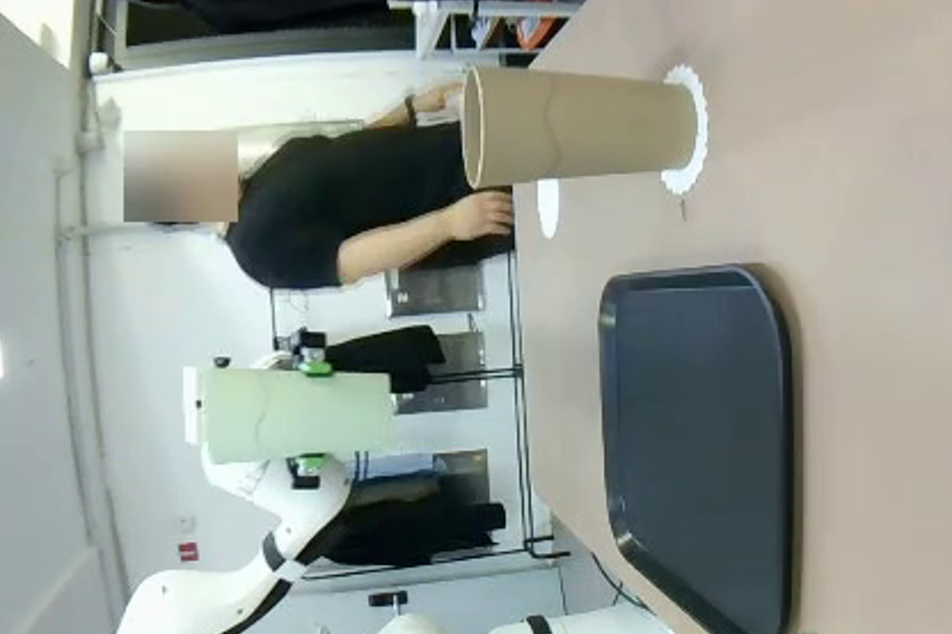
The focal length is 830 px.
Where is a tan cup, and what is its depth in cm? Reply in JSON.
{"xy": [534, 124], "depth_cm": 52.9}
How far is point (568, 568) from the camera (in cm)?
436.5
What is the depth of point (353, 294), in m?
4.166
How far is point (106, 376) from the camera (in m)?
3.877
